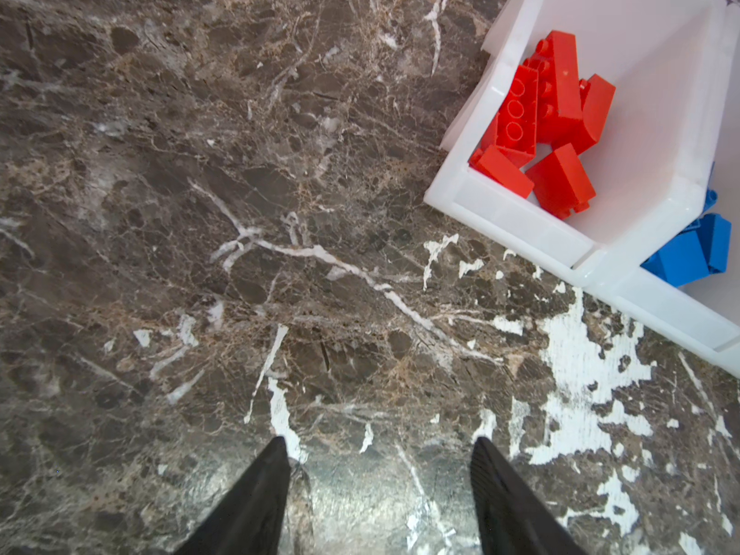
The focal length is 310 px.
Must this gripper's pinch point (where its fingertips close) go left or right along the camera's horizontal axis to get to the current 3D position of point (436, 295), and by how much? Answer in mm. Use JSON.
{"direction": "right", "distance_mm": 44}

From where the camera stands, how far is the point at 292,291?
0.649 ft

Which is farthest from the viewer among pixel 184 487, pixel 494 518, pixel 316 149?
pixel 316 149

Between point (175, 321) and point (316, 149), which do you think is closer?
point (175, 321)

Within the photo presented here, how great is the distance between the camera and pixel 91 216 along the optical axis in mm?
184

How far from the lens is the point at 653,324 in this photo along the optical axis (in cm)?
20.5

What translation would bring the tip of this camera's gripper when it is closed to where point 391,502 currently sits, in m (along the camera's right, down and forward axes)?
(0.011, 0.078, 0.098)

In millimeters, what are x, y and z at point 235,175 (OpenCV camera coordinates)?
(-85, -60, 201)

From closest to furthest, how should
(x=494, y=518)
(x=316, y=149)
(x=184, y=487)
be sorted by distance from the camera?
(x=494, y=518) < (x=184, y=487) < (x=316, y=149)

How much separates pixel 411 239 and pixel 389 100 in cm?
9.8

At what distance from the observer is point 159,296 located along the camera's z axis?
0.18 metres

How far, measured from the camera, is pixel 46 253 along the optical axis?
0.18 meters

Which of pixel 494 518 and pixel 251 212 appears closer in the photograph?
pixel 494 518

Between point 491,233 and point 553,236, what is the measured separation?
37 millimetres

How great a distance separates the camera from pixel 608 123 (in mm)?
234

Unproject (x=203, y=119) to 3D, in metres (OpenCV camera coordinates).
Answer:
(-0.106, -0.094, 0.202)

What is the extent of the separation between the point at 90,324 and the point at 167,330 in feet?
0.13

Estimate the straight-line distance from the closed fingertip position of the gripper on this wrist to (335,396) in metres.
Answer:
0.10

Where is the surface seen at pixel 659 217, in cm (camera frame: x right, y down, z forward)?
(15.8, -3.1, 16.6)

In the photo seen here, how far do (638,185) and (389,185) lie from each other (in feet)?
0.50

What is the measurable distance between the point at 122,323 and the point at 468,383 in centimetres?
21.2

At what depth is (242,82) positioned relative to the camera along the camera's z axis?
21.0 centimetres

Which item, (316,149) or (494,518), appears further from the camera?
(316,149)

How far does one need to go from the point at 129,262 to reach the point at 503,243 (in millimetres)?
224

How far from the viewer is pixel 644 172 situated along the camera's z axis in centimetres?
18.2

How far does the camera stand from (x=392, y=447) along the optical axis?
19.6 cm

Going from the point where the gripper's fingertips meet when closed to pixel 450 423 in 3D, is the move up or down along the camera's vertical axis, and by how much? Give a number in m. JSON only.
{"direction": "down", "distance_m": 0.039}
